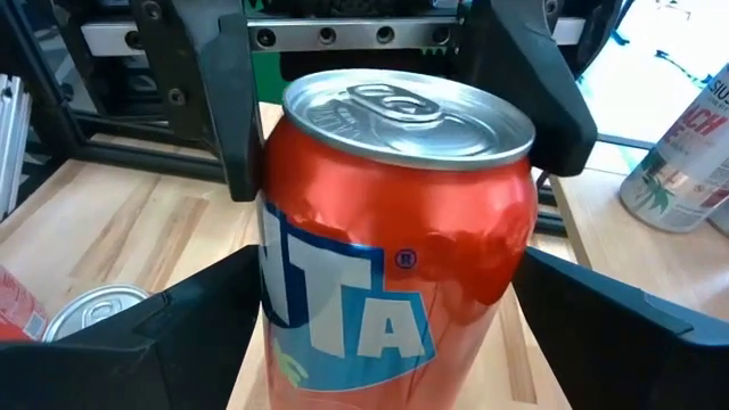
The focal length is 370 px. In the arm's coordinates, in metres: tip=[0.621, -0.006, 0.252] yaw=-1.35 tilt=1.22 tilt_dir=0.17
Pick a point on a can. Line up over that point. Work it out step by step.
Can: pixel (399, 198)
Where the gripper would land: (398, 264)
Error right in the picture ≈ -0.010 m
Error up in the picture ≈ -0.020 m (as if seen from straight overhead; perspective puts the point's pixel above the landing spot)
Picture right, in the arm's axes = (cos(yaw), sin(yaw)) = (cos(-1.35), sin(-1.35)) = (0.219, -0.976)
Picture up, in the arm's axes = (-sin(yaw), cos(yaw)) = (0.976, 0.219)
Move = error right * picture right + error up * picture up = -0.010 * (0.219, -0.976) + (-0.020) * (0.976, 0.219) = (-0.022, 0.005) m
Target = tip + move = (0.621, -0.006) + (-0.022, 0.005) = (0.599, -0.001) m
Distance to move = sqrt((-0.022)^2 + 0.005^2) = 0.023 m
Lined up already (within 0.02 m)? 0.023 >= 0.02, so no
